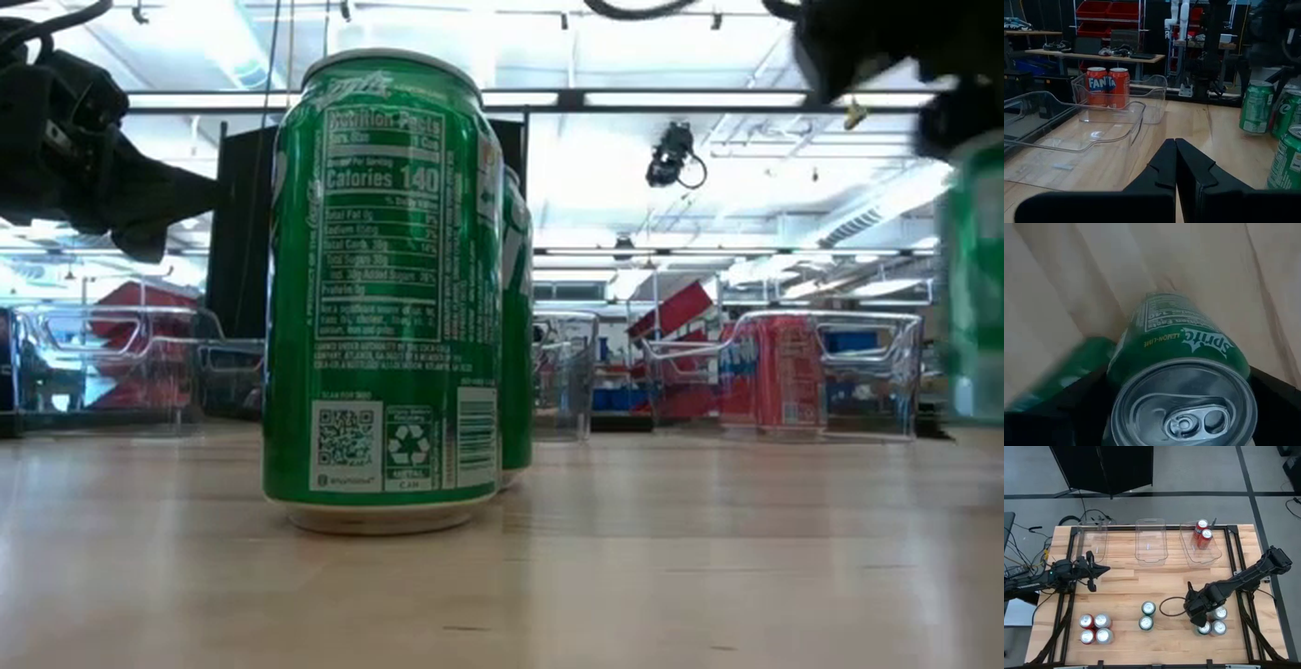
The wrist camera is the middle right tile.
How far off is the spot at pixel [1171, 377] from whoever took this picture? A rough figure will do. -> 7 cm
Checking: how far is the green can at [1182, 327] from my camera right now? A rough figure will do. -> 8 cm
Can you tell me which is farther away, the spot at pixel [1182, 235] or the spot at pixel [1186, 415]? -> the spot at pixel [1182, 235]
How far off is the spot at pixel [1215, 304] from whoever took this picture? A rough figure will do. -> 20 cm
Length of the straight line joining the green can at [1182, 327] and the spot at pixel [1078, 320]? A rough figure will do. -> 16 cm
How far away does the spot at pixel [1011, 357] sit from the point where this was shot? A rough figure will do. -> 23 cm
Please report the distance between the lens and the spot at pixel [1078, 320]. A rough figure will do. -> 21 cm
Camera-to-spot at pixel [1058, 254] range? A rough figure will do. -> 19 cm
